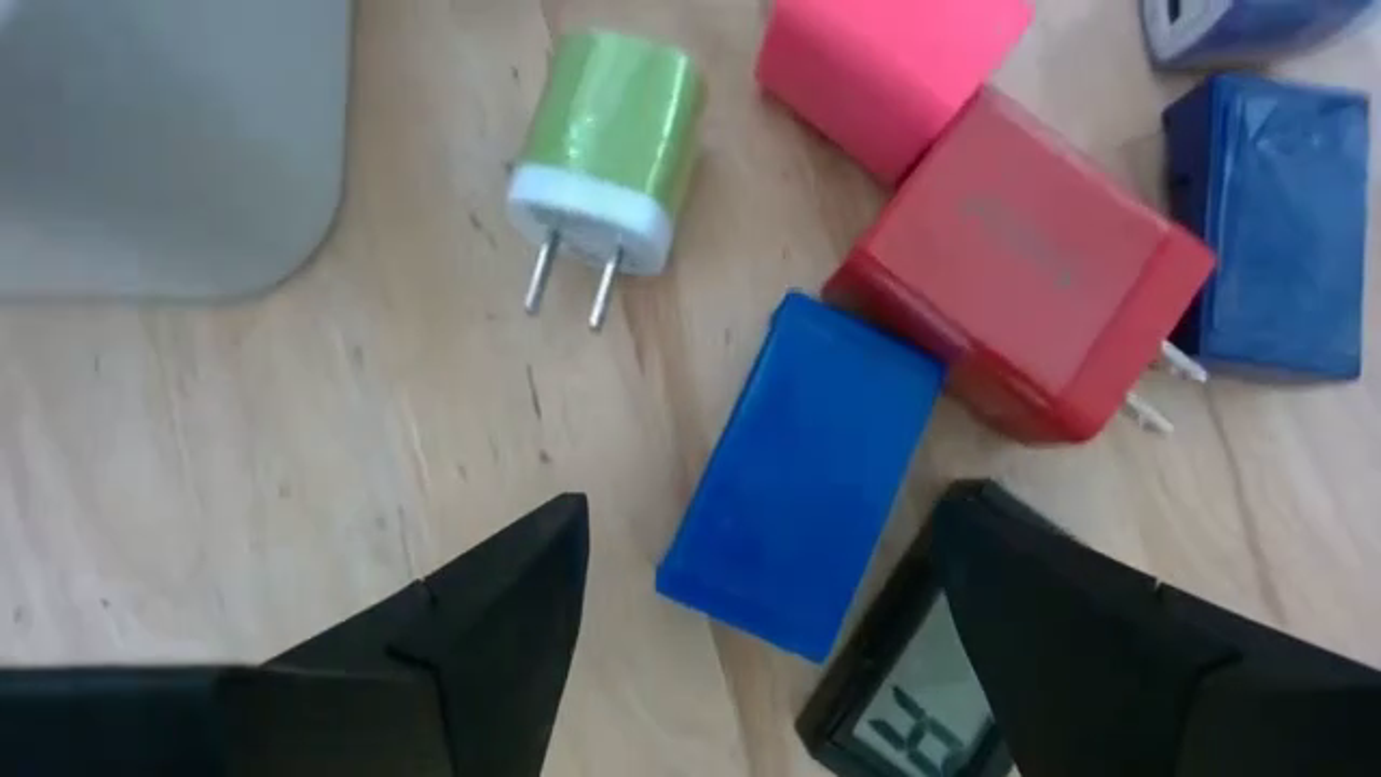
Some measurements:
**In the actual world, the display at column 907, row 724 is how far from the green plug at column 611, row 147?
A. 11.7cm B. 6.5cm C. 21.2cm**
A

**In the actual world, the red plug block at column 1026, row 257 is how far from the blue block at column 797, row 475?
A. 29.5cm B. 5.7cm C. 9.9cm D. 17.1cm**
B

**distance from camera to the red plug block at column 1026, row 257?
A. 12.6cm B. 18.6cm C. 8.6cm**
A

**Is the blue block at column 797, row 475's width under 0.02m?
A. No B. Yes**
A

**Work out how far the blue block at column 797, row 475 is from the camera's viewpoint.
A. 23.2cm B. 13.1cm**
B

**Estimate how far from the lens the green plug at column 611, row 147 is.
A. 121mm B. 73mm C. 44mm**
A

